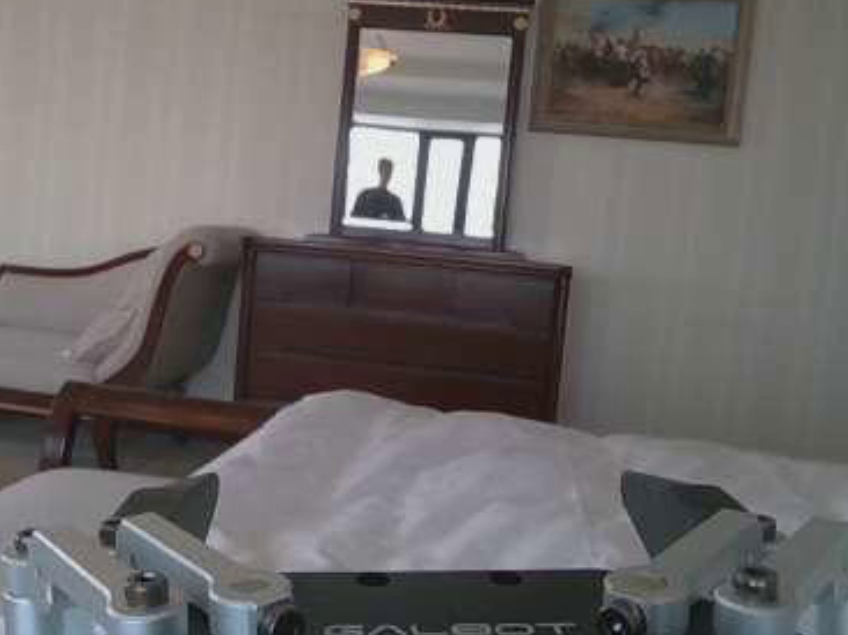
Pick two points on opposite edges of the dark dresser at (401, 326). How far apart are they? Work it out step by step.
Actual size ≈ 111.5 cm
Opposite edges: (241, 315), (560, 338)
Apparent size = √((560 − 241)² + (338 − 315)²) = 320 px
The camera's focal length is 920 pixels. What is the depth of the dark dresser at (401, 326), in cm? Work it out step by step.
Distance from the camera = focal length × actual size ÷ apparent size = 920 × 111.5 ÷ 320 = 320.6 cm
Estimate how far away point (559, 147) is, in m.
3.538
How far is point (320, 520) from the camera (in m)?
1.029
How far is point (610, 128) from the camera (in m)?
3.502
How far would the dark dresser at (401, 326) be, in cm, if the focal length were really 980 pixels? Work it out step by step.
Distance from the camera = focal length × actual size ÷ apparent size = 980 × 111.5 ÷ 320 = 341.5 cm
